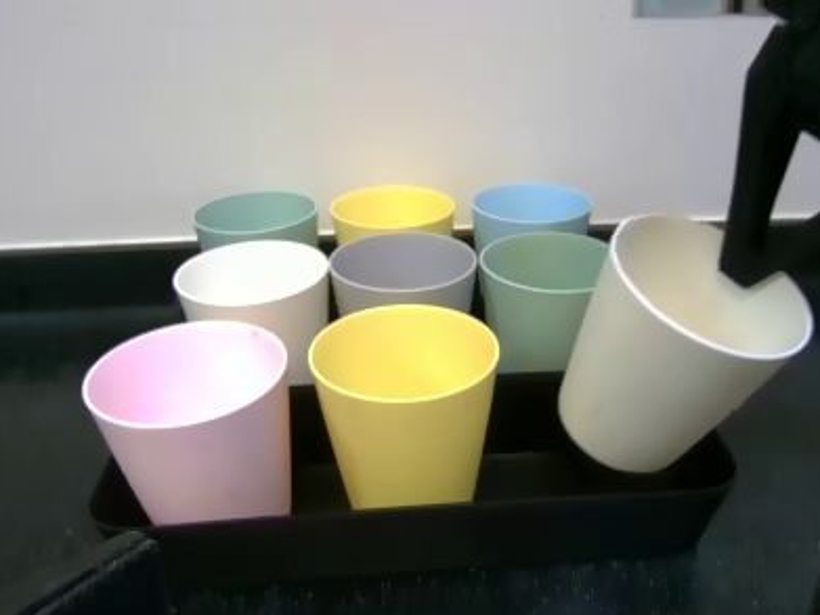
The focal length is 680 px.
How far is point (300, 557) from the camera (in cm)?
27.2
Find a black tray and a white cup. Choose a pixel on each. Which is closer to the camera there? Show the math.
Black tray: at (424, 532), depth: about 27.0 cm
White cup: at (678, 345), depth: about 22.3 cm
Comparison: 22.3 < 27.0
Answer: white cup
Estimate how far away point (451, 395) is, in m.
0.24
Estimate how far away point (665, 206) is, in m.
0.49
